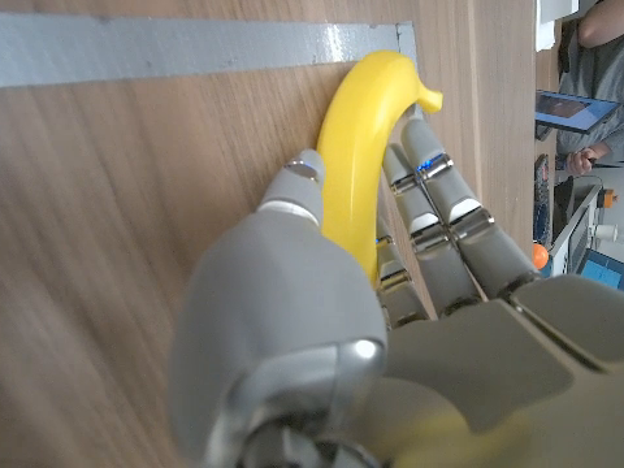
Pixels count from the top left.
Could you check which is nearer to the camera, point [482, 154] or point [234, 181]?
Point [234, 181]
Could you check which is nearer to the camera, point [360, 47] or point [484, 53]?
Point [360, 47]
Could you check which is nearer to the camera, point [567, 243] or point [449, 43]?
Point [449, 43]
How much distance separates the camera from point [112, 265]?
4.7 inches
